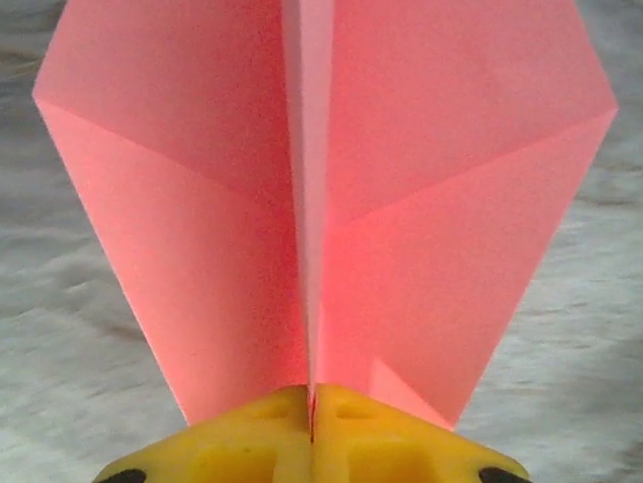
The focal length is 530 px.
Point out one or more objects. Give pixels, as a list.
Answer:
- paper plane [321,148]

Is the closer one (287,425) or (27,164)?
(287,425)

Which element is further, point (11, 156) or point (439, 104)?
point (11, 156)

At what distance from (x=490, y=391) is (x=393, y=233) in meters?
0.144

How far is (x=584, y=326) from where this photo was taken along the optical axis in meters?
0.215

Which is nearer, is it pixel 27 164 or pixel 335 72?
pixel 335 72

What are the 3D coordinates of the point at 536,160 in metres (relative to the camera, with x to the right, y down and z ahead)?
(0.028, -0.011, 0.069)

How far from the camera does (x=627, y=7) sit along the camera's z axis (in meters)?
0.224

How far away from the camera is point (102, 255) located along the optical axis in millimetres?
147

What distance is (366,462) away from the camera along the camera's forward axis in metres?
0.073

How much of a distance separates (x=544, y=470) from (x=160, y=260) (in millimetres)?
187

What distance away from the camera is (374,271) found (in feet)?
0.263

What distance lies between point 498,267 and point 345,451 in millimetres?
34

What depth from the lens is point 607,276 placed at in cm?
22.0

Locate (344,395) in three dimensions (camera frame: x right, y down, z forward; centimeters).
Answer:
(0.4, 2.4, 8.6)

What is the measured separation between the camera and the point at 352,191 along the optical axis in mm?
73

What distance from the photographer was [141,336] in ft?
0.495

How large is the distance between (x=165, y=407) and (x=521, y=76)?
0.131 m
